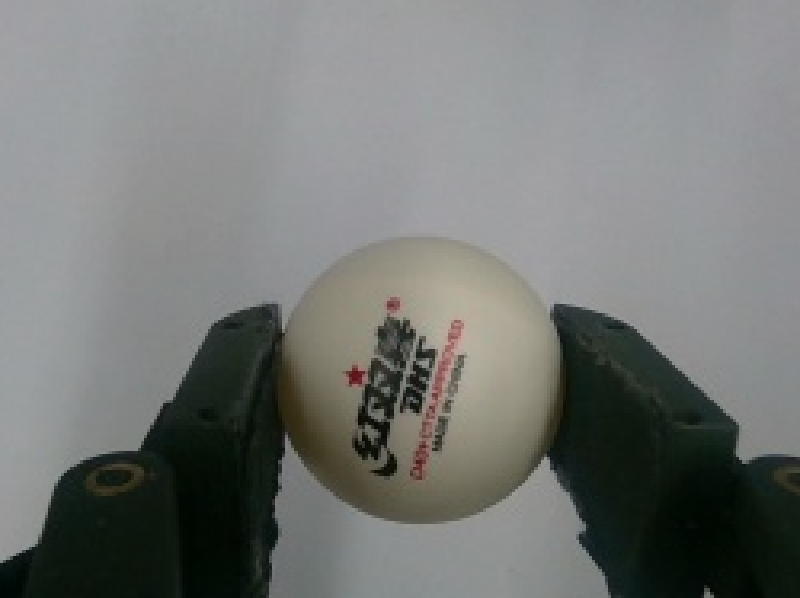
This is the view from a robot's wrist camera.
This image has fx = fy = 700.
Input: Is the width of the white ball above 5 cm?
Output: no
